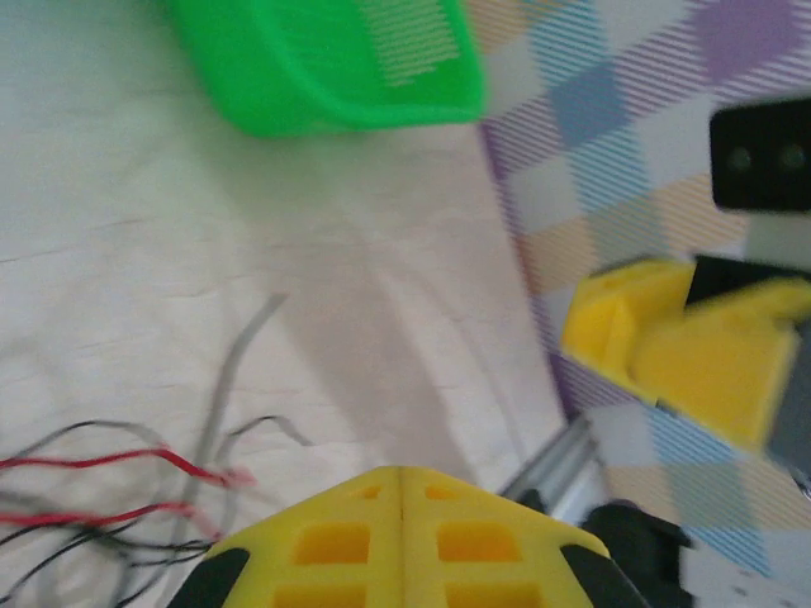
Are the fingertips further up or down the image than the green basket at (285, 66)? Down
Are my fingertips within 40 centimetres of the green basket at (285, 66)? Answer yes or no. Yes
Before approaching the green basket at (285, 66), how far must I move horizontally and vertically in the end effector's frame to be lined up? 5.7 centimetres left; 7.1 centimetres up
